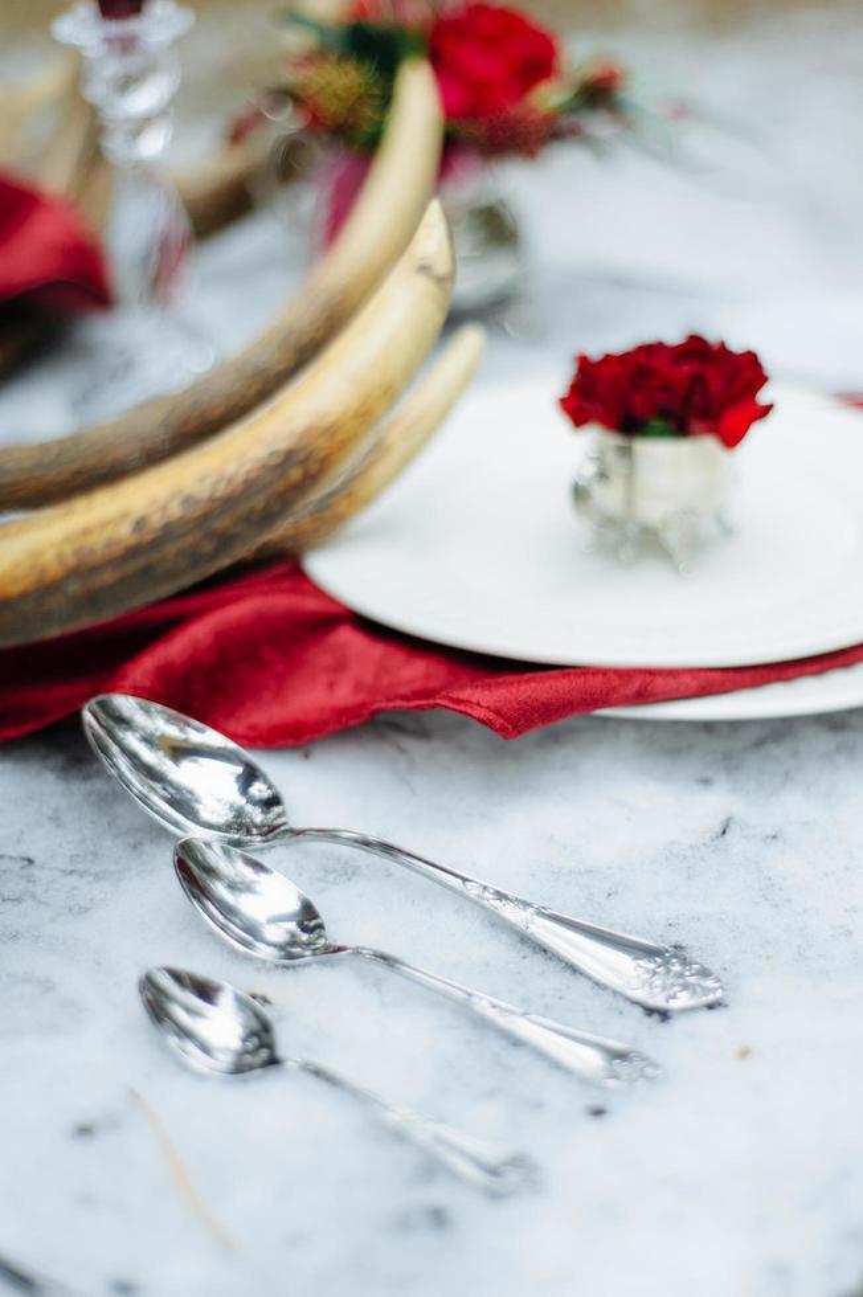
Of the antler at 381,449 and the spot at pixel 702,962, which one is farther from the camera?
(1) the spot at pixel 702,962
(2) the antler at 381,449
2
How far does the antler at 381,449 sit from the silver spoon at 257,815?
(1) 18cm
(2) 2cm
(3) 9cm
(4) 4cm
1
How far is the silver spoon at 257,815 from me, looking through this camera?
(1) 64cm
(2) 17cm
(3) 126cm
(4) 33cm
1
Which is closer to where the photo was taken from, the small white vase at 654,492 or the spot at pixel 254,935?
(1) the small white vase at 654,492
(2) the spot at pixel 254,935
2
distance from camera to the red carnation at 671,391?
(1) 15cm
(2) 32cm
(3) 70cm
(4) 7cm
3
